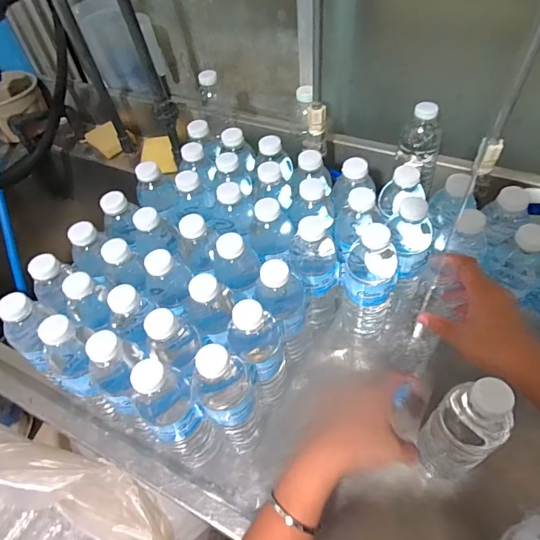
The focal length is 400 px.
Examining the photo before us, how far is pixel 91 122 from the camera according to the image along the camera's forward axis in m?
1.01

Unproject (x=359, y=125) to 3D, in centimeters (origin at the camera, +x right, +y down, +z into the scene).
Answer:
(17.7, -28.4, 79.5)

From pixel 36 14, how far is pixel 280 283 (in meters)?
1.06

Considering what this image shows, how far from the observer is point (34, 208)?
106.2 centimetres

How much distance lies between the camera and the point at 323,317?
599 mm

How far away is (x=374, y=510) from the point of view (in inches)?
19.14

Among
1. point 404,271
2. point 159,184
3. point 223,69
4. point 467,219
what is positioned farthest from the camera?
point 223,69

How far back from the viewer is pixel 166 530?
22.95 inches

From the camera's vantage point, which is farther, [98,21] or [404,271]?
[98,21]

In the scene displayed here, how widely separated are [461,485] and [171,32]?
0.99 meters

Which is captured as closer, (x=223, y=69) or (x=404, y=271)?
(x=404, y=271)

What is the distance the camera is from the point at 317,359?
594mm

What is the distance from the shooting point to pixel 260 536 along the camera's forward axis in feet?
1.09

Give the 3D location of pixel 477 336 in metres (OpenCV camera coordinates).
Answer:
(0.195, 0.063, 0.380)

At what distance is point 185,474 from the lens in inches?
20.02

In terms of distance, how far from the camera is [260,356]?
44.6cm

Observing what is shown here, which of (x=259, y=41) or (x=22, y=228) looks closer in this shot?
(x=259, y=41)

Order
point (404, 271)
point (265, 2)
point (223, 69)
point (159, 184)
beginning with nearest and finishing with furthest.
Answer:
point (404, 271) < point (159, 184) < point (265, 2) < point (223, 69)

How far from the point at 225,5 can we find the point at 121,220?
536 mm

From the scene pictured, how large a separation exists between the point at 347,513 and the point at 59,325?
39.6cm

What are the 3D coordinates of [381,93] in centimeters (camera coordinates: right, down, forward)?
(20.4, -32.3, 74.3)

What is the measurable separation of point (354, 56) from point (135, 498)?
0.77 meters

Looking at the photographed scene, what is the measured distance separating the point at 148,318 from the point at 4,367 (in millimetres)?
364
